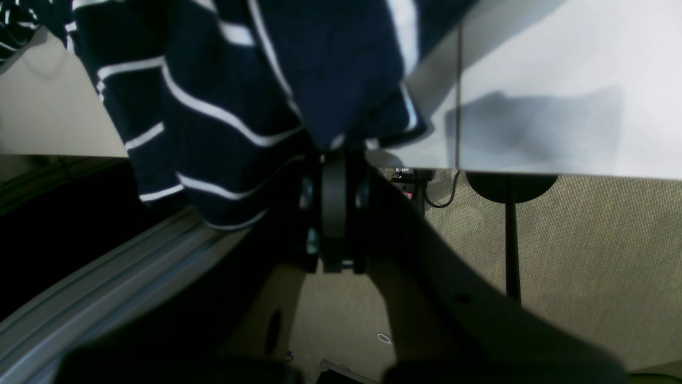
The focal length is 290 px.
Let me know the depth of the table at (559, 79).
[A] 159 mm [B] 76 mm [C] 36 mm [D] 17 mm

[B]

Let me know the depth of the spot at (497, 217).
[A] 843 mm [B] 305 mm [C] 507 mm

[A]

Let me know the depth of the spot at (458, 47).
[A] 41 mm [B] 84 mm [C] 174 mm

[B]

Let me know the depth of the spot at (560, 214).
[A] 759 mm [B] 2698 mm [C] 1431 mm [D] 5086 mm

[A]

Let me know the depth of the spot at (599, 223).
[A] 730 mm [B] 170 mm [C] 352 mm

[A]

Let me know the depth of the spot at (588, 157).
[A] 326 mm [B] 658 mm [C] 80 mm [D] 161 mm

[C]

